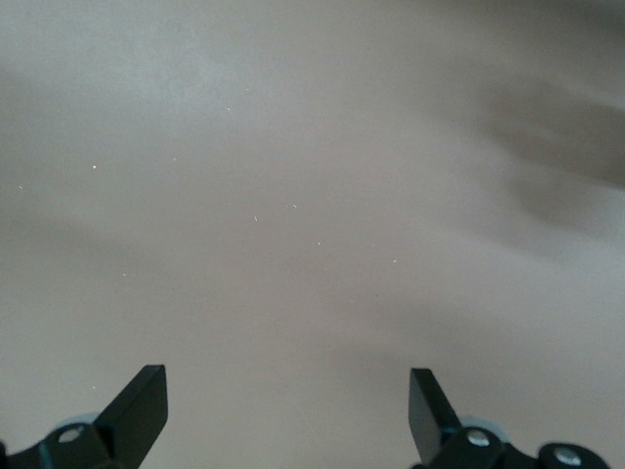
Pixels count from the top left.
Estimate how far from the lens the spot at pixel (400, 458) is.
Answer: 59.5cm
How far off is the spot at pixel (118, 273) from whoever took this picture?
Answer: 56.1cm
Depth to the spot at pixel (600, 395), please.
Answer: 57.5cm
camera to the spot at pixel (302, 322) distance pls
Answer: 56.7cm
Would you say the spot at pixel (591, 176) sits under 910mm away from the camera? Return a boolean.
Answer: true
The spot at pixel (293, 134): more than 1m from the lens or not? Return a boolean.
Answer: false
